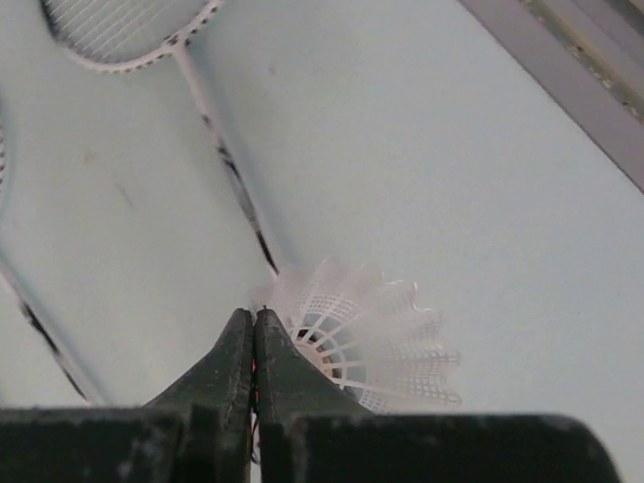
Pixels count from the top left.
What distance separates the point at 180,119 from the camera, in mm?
347 millimeters or so.
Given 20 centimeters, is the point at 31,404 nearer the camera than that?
No.
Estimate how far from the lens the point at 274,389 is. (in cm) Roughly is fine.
8 centimeters from the camera.
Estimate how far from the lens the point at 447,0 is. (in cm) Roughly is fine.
About 30 centimeters from the camera.
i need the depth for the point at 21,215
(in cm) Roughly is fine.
39 centimeters from the camera.
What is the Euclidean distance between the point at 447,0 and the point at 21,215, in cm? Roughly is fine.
Just about 35 centimeters.
